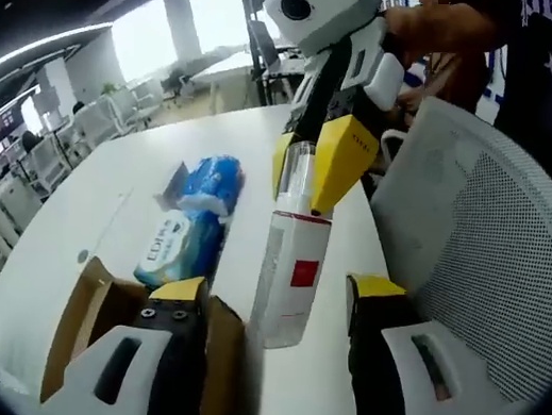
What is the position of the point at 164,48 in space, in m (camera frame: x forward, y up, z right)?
(3.632, 3.476, -2.524)

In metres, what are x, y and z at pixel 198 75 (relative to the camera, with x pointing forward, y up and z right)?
(1.942, 1.356, -0.813)

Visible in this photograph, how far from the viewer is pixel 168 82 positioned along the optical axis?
12.290 ft

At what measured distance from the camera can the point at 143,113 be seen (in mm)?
2741

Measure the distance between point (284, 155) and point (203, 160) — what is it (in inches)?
14.08

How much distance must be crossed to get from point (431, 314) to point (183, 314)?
0.271m

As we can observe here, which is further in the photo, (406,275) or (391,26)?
(406,275)

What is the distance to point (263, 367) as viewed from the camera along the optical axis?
0.216 metres

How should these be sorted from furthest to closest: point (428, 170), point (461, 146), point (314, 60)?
point (428, 170)
point (461, 146)
point (314, 60)

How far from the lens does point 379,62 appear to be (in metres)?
0.093

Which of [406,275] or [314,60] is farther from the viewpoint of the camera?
[406,275]

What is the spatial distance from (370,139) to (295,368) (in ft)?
0.813

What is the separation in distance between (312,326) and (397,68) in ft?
0.890

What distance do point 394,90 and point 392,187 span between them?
263 mm

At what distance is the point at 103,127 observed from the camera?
2.074 m

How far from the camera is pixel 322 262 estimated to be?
0.386ft

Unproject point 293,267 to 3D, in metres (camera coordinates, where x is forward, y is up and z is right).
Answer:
(0.110, -0.030, 0.009)

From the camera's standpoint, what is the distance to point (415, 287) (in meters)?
0.244

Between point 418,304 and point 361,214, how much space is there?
18.2 cm

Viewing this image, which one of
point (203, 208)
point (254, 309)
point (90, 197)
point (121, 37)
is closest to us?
point (254, 309)

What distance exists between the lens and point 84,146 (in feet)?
6.221

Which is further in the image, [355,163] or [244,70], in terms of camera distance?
[244,70]

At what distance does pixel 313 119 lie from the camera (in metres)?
0.145
